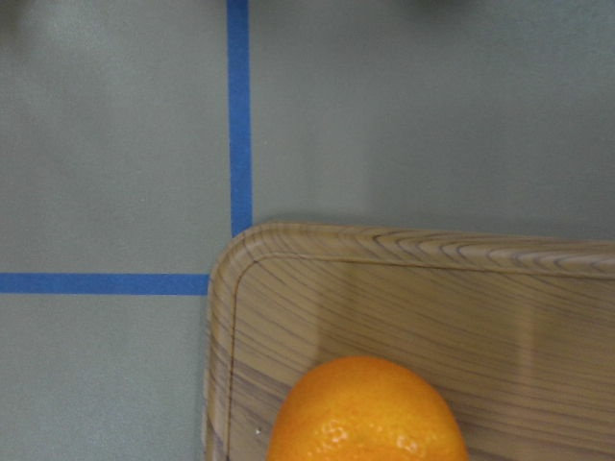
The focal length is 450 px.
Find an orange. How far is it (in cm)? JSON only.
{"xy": [357, 408], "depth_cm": 14.5}
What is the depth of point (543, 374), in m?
0.182
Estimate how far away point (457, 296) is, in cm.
18.4
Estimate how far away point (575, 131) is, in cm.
19.1
